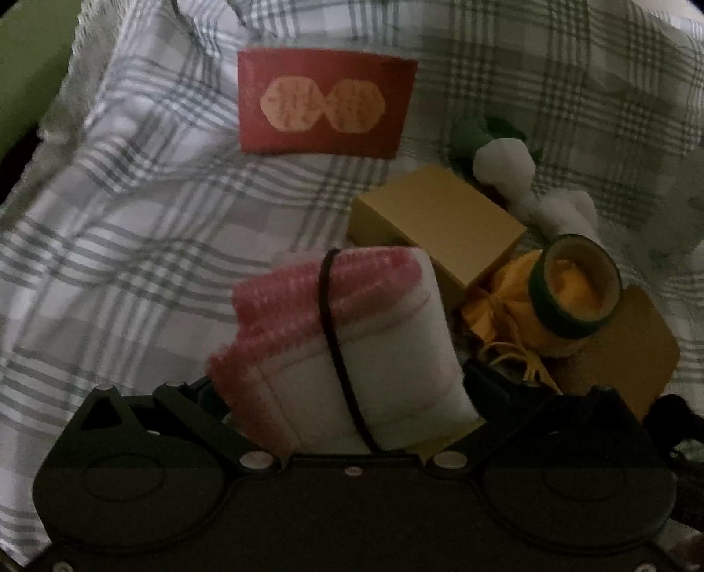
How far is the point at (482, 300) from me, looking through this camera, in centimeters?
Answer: 16.4 centimeters
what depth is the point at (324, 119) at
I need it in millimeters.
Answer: 239 millimeters
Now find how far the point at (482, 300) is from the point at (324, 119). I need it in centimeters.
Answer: 18.5 centimeters
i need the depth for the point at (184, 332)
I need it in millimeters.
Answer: 154 millimeters
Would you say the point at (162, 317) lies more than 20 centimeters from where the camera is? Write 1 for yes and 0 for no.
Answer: 0
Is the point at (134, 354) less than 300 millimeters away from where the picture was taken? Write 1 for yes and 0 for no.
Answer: 1
